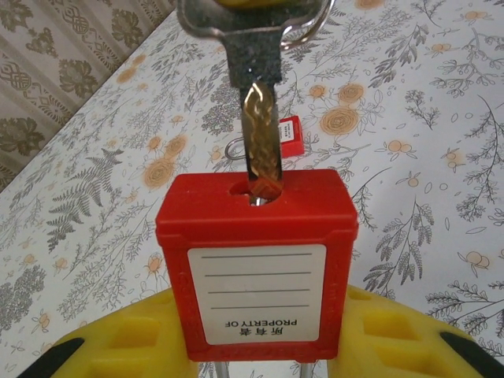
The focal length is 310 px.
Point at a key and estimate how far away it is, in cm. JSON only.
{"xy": [250, 33], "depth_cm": 5.4}
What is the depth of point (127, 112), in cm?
47.7
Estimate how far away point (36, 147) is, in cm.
53.8
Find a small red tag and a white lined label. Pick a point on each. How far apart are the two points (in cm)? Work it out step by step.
Small red tag: at (289, 127), depth ~ 31.5 cm
White lined label: at (260, 293), depth ~ 6.4 cm
Difference in the image plane ~ 9.1 cm
Depth difference = 31.5 - 6.4 = 25.1 cm
Total distance = sqrt(difference in the image plane**2 + depth difference**2) = sqrt(9.1**2 + 25.1**2) = 26.7 cm
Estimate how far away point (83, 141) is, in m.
0.48
